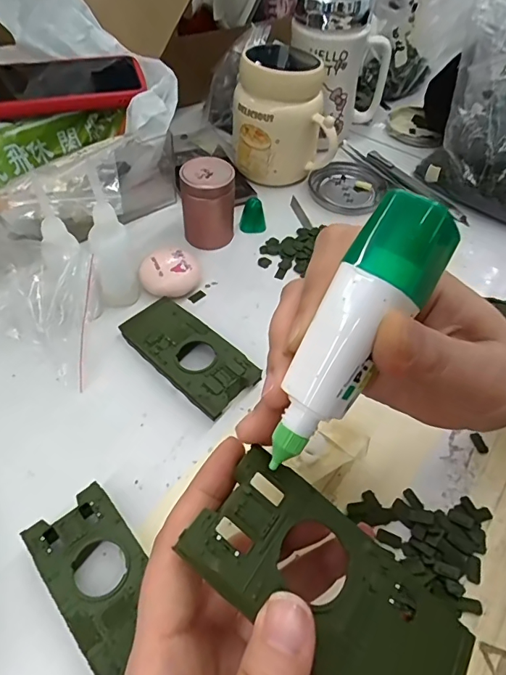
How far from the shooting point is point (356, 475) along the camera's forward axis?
11.24 inches

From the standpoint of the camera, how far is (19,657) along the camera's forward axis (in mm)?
223

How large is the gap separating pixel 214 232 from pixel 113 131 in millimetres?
138

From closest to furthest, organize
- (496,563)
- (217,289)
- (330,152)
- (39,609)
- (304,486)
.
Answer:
(304,486) → (39,609) → (496,563) → (217,289) → (330,152)

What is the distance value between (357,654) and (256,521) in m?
0.05

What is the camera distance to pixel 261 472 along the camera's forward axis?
0.17 meters

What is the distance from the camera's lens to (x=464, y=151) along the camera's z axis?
43.5 centimetres

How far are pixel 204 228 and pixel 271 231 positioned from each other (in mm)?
68

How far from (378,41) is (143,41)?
25.5 centimetres

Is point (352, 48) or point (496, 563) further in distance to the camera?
point (352, 48)

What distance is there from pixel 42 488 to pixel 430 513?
0.23 meters

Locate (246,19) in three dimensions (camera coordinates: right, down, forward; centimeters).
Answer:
(-0.8, -37.3, 53.4)

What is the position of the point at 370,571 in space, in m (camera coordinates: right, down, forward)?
(0.041, 0.082, 0.160)

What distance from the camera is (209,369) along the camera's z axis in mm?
307

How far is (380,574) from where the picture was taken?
160mm

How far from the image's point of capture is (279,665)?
129 millimetres

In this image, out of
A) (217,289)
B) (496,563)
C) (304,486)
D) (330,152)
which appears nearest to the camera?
(304,486)

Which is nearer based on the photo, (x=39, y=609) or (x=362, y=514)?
(x=39, y=609)

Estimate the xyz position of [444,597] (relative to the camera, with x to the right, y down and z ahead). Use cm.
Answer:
(10.4, 14.1, 24.6)

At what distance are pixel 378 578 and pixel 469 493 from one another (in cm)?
15.4

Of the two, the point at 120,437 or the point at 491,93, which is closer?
the point at 120,437

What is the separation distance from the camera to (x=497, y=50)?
1.381 feet

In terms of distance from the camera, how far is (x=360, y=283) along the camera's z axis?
0.459 feet
